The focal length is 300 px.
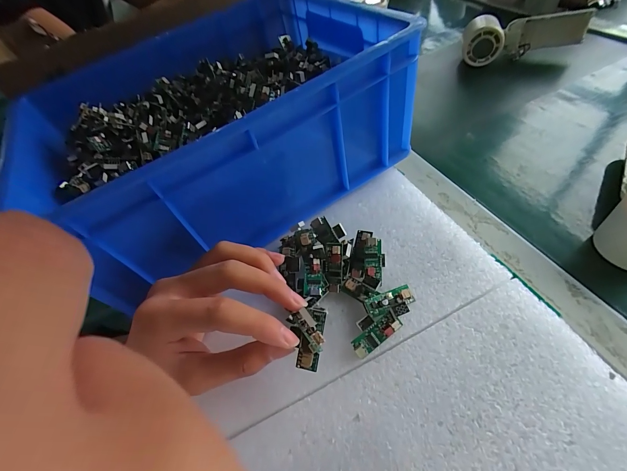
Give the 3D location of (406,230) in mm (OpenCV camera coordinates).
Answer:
(85, -4, 270)

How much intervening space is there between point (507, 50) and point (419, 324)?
0.49 metres

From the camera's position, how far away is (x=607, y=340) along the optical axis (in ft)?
0.72

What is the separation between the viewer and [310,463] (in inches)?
7.08

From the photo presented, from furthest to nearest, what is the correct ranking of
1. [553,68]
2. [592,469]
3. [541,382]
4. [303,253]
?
[553,68] > [303,253] > [541,382] > [592,469]

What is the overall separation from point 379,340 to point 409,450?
0.06 m

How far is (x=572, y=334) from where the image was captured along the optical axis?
196 millimetres

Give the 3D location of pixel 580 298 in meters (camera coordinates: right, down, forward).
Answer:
(0.216, 0.051, 0.242)

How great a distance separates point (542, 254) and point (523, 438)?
0.17 metres

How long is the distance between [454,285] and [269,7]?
0.44m

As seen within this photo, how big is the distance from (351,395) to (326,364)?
0.03 meters

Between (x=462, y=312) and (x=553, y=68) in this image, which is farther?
(x=553, y=68)

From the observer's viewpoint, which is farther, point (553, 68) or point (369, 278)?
point (553, 68)

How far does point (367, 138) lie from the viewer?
0.981ft

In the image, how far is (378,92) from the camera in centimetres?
25.1

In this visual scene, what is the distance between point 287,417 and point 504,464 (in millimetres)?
127

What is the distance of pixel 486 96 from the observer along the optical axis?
0.52 m

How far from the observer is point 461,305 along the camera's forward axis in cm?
21.9

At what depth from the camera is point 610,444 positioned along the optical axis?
0.535 ft

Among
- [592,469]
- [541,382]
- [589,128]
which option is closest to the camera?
[592,469]

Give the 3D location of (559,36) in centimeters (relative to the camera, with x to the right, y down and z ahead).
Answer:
(36.7, -29.6, 44.4)

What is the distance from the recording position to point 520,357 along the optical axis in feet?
0.64
